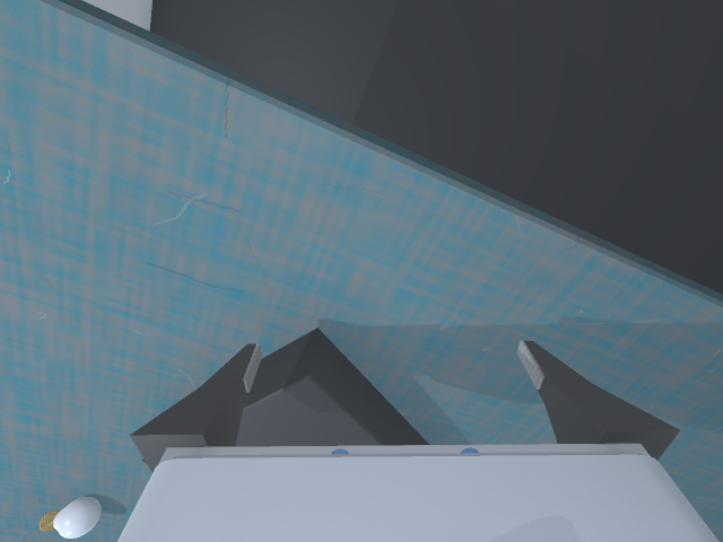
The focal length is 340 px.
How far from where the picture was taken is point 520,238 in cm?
14.3

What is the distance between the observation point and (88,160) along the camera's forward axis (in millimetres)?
128

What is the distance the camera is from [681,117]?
81.2 cm

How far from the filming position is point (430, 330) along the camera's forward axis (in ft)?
0.551

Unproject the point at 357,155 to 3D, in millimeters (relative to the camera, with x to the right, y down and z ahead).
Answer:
(-1, -43, 126)

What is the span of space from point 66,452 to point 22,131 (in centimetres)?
20.8

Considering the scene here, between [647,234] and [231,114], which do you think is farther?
[647,234]

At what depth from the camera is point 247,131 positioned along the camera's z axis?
0.402 ft

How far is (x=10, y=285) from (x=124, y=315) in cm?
5.0

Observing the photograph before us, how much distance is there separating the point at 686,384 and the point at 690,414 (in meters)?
0.030

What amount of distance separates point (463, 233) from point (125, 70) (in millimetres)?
136

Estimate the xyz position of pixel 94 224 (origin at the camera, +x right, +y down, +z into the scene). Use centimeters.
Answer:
(-11.2, -2.0, 14.1)

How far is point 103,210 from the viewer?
5.43 inches

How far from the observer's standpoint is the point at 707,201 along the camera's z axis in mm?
914

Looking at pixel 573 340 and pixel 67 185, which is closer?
pixel 67 185

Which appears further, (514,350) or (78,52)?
(514,350)

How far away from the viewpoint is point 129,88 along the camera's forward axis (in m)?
0.116
